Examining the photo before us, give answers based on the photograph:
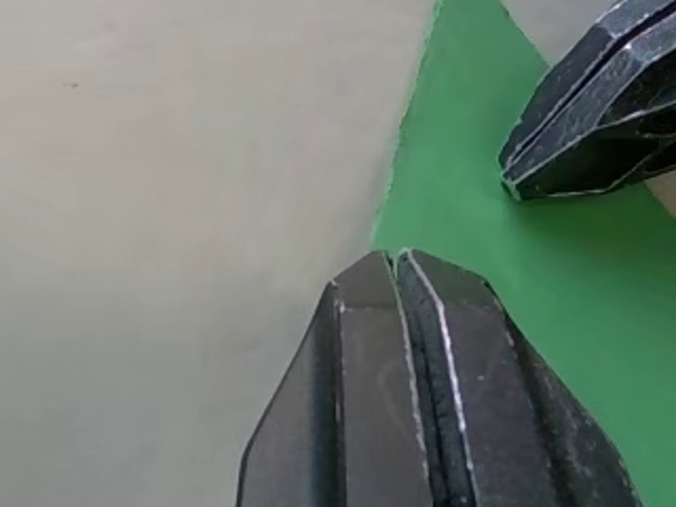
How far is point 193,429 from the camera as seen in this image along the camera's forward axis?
0.348ft

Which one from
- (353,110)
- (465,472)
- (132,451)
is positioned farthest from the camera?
(353,110)

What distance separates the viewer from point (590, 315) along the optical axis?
0.392 ft

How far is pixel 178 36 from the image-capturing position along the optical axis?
137 millimetres

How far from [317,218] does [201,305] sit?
0.022 metres

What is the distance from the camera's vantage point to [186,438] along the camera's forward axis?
0.105 meters

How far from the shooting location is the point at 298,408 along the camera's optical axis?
0.224ft

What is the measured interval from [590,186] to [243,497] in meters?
0.087

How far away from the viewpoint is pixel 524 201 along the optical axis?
0.130 meters

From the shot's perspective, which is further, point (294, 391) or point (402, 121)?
point (402, 121)

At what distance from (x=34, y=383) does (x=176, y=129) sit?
0.044 m

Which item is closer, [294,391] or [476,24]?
[294,391]

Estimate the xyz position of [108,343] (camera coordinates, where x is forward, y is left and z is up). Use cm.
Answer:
(11.0, 3.0, -1.2)

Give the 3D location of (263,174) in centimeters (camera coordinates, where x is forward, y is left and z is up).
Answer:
(12.6, 1.1, 1.2)

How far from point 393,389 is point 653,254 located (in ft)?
0.262

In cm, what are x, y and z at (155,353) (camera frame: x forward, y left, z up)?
(11.0, 2.4, -1.3)

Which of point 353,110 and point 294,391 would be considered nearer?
point 294,391

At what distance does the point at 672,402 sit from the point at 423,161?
5.0 centimetres

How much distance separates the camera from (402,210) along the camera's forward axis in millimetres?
125

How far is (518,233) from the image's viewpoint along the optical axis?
12.6 cm

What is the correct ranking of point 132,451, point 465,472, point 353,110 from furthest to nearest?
point 353,110 → point 132,451 → point 465,472

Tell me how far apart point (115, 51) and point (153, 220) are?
0.107 ft

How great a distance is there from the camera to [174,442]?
10.5 centimetres
